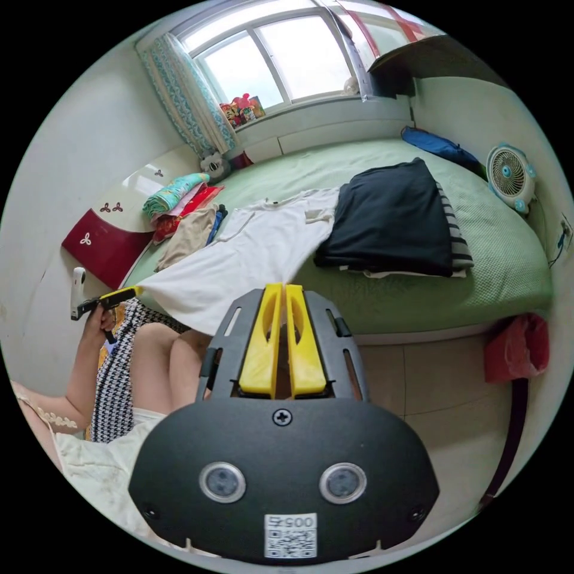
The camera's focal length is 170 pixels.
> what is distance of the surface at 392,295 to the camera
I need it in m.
Somewhere near 0.304 m.
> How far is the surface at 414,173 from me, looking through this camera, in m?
Somewhere near 0.319 m.
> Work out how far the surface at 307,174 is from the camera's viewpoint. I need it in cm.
The depth is 77.7 cm.
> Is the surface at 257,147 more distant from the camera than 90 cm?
Yes.
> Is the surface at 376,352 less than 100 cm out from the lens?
Yes.
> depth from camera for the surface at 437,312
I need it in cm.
Roughly 26.8 cm.
